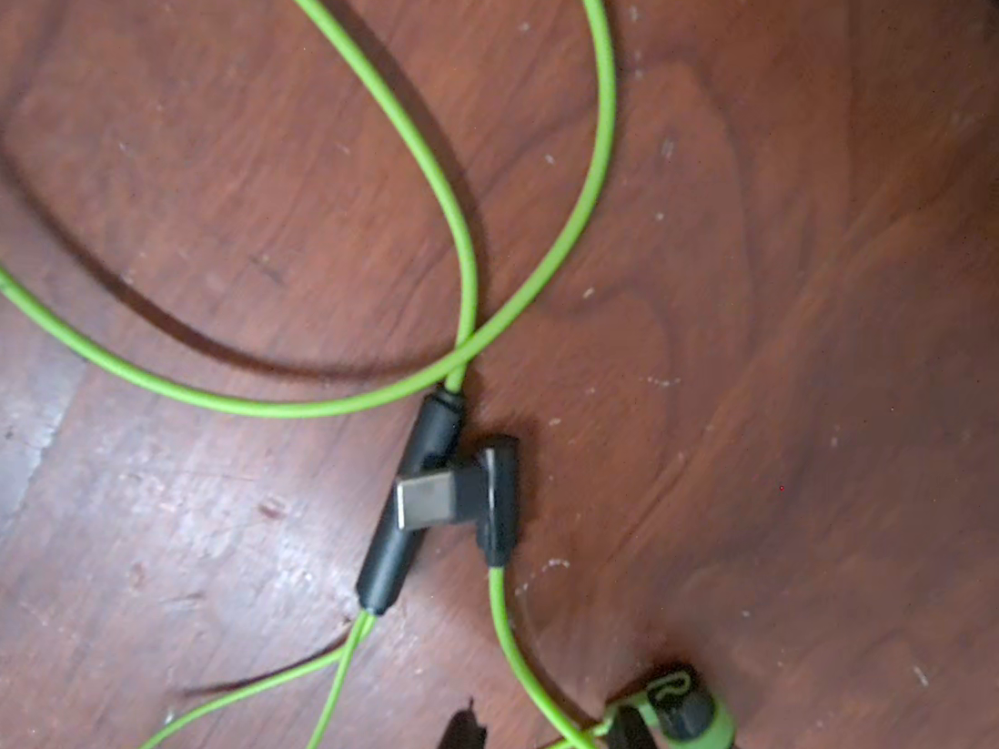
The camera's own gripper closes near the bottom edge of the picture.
### in the cam frame, jaws up or down toward the silver-tipped plug at x=455, y=502
up

### For alignment with the silver-tipped plug at x=455, y=502, would you move the gripper left or right?
left

### How far ahead, along the approach direction, is the silver-tipped plug at x=455, y=502 from the gripper fingers? No need to be exact.
14 millimetres

